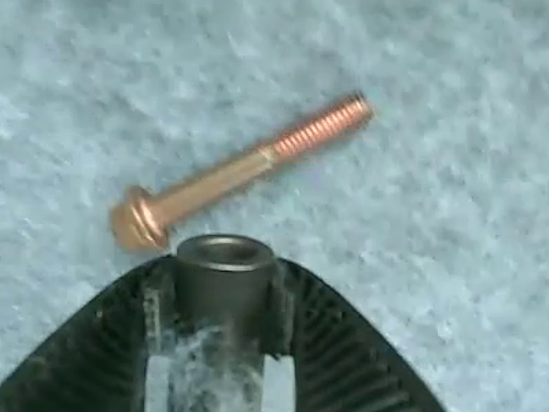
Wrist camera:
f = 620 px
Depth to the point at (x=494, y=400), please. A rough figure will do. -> About 20 cm.
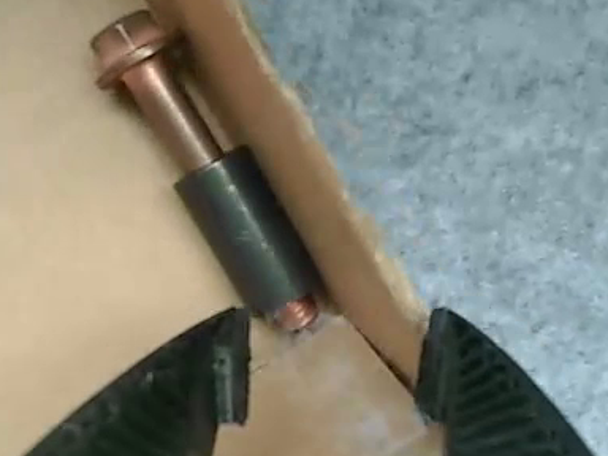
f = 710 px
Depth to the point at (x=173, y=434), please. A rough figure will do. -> About 10 cm.
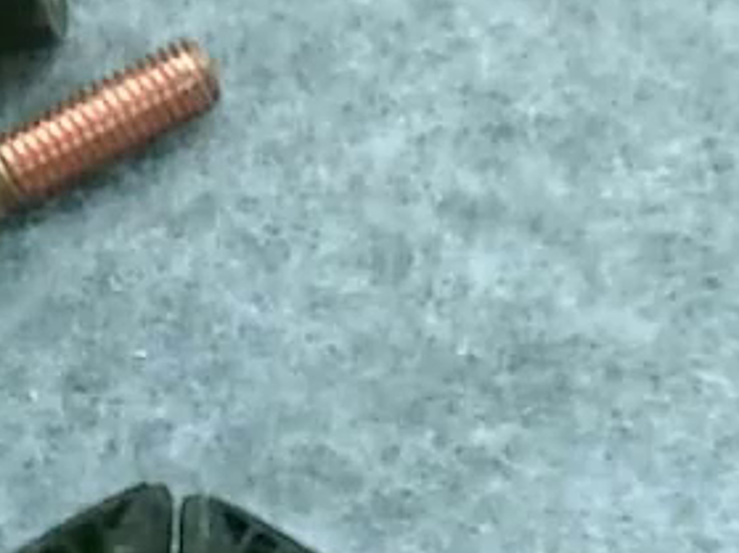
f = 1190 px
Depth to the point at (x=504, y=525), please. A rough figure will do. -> About 14 cm.
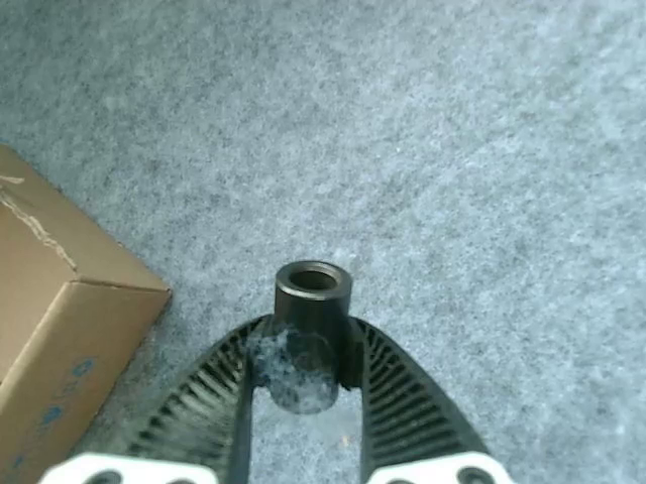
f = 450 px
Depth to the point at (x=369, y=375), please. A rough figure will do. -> About 10 cm.
